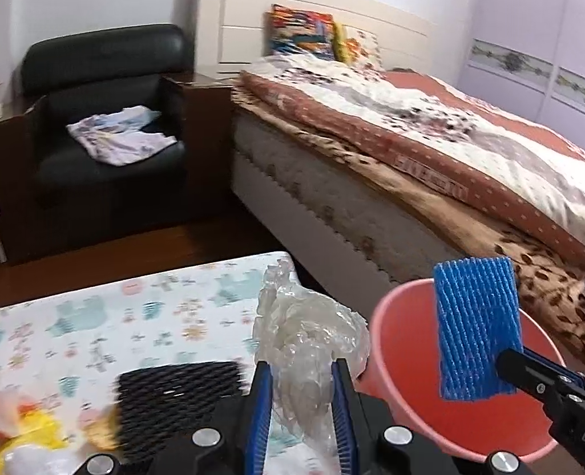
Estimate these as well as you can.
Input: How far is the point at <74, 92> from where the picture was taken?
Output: About 121.2 cm from the camera.
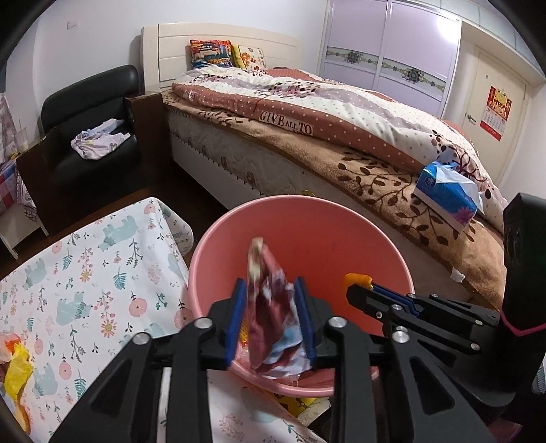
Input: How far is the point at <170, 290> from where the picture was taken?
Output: About 18.6 cm from the camera.
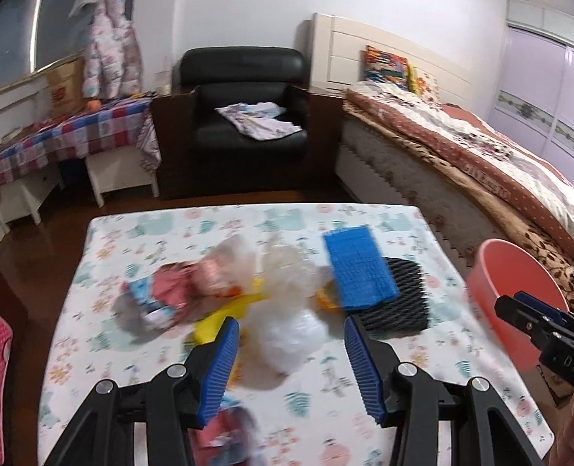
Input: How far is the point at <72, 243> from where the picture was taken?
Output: About 94.1 cm from the camera.
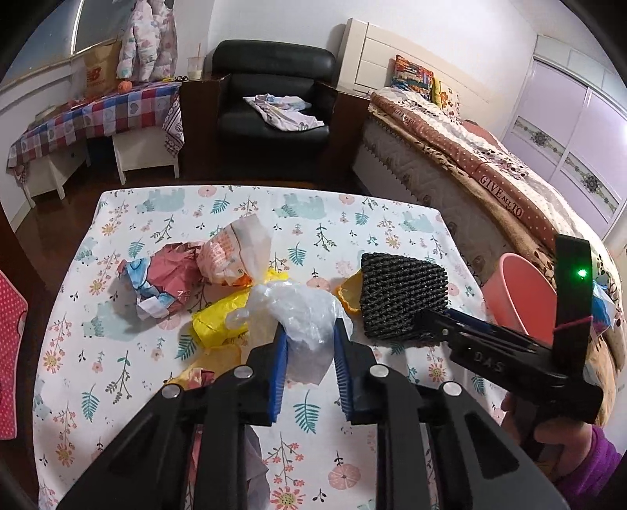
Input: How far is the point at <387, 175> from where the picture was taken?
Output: About 100.3 cm from the camera.
